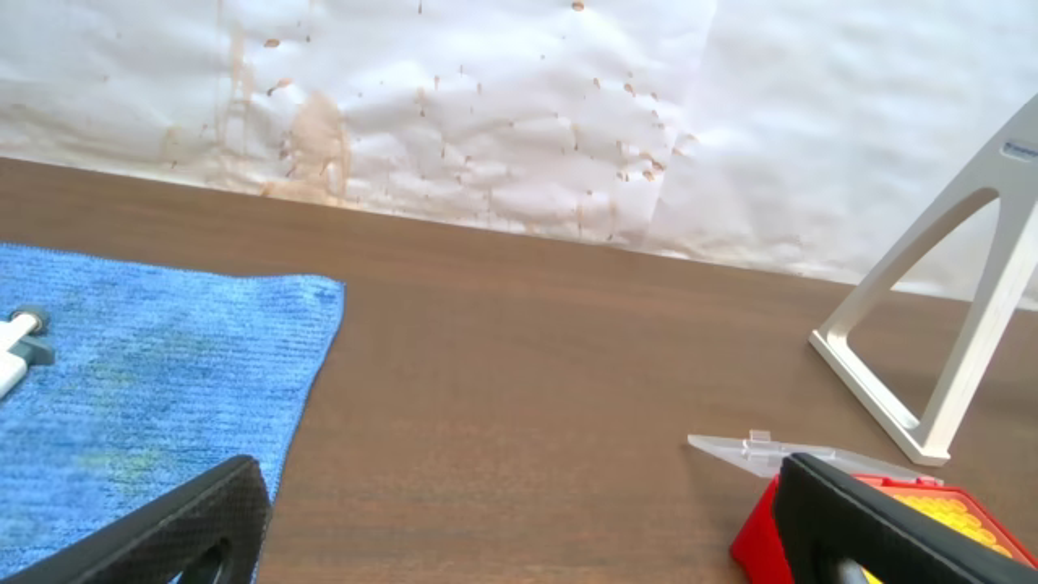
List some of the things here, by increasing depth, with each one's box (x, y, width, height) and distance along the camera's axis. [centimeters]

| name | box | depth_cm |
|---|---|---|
| red and yellow box | [730, 475, 308, 109] | 27.4 |
| blue towel | [0, 243, 345, 335] | 32.0 |
| clear plastic lid | [688, 430, 254, 55] | 36.7 |
| white plastic stand | [809, 97, 229, 369] | 37.5 |

